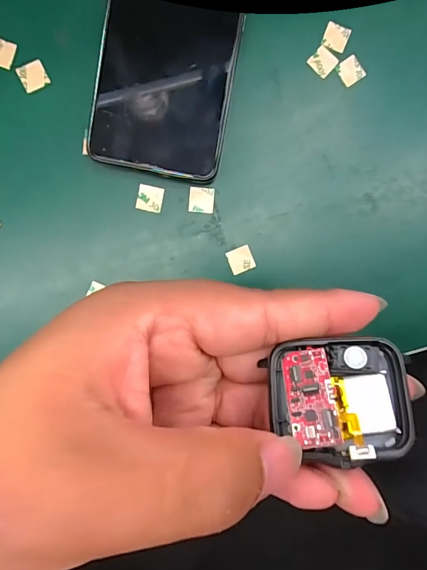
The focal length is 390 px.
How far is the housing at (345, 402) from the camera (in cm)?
12.2
